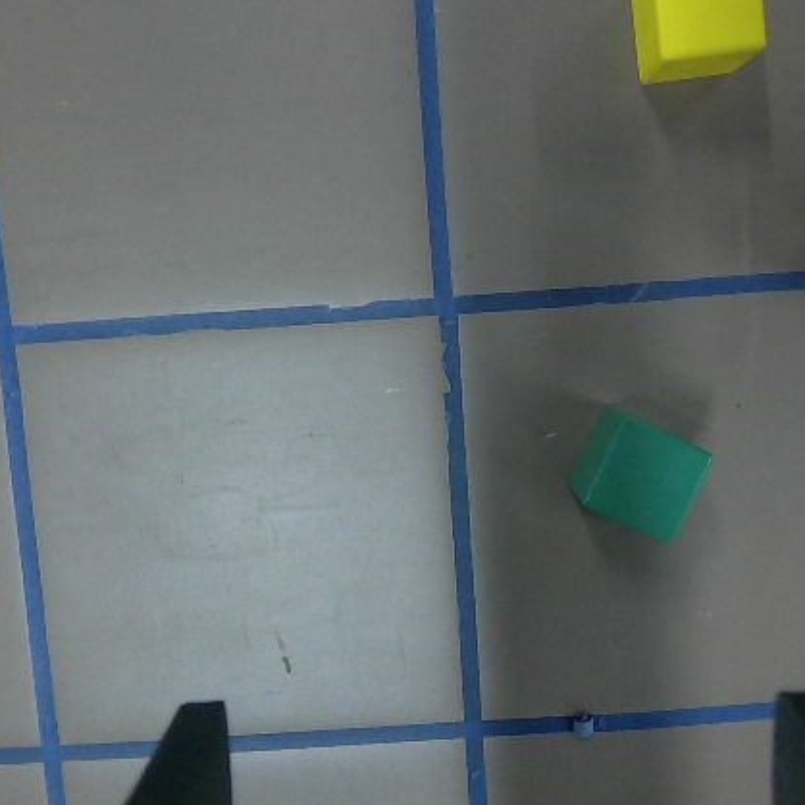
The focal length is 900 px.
the green cube located at (x=640, y=478) how wide
(Unit: millimeters) Return JSON.

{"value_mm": 58}

